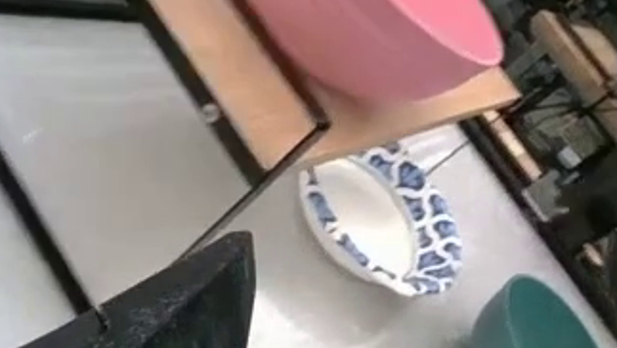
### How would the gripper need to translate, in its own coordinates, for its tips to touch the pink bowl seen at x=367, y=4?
0.6 inches left; 1.0 inches up; 6.3 inches forward

